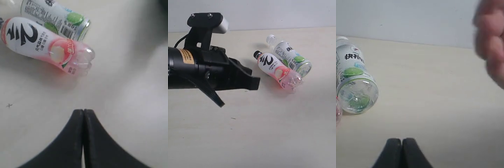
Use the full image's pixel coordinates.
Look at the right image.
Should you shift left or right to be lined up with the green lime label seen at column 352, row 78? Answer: Left
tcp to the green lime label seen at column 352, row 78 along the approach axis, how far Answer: About 0.248 meters
